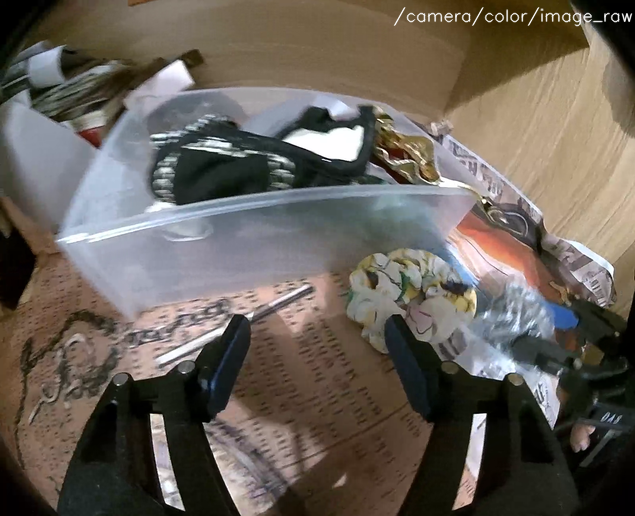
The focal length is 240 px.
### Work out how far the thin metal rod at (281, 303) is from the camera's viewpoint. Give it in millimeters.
about 142 millimeters

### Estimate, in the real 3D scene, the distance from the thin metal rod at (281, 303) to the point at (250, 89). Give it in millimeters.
about 181 millimeters

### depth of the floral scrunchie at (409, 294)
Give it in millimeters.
about 140 millimeters

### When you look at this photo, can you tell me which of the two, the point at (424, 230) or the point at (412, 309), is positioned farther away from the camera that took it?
the point at (424, 230)

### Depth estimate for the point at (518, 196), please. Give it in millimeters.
about 276 millimeters

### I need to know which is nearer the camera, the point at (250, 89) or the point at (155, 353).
the point at (155, 353)

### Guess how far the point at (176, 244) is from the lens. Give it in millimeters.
about 85 millimeters

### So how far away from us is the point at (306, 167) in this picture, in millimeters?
about 89 millimeters

